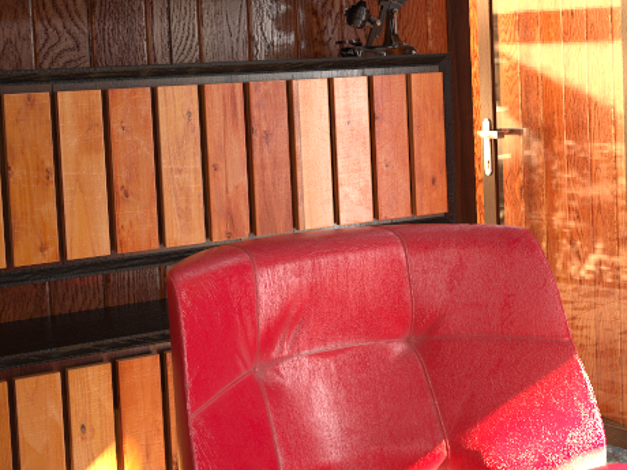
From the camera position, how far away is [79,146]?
7.50 feet

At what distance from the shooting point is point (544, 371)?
169 centimetres

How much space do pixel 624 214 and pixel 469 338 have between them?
1884 mm

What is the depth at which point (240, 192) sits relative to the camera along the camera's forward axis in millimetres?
2437

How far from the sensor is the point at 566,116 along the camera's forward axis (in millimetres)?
3609

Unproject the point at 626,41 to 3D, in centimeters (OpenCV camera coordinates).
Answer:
(90, -55, 337)

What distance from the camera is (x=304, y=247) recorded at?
1.70 metres

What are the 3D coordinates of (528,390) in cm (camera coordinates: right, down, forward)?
(30, 22, 170)

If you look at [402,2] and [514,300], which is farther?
[402,2]

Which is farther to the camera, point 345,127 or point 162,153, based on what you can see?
point 345,127

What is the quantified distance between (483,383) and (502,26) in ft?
7.42

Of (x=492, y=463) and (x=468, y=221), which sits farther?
(x=468, y=221)

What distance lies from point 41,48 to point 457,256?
119cm

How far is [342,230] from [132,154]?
682 mm

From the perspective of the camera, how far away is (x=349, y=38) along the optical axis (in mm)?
2861

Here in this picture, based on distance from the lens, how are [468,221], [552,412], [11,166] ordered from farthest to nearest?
1. [468,221]
2. [11,166]
3. [552,412]

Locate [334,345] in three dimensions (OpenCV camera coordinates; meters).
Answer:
(0.03, 0.15, 1.73)

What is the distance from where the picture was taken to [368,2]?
287 cm

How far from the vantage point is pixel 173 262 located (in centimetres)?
241

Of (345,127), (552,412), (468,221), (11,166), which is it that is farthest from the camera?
(468,221)

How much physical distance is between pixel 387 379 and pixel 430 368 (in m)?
0.06

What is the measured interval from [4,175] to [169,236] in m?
0.32

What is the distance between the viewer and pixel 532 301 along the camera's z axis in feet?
5.59
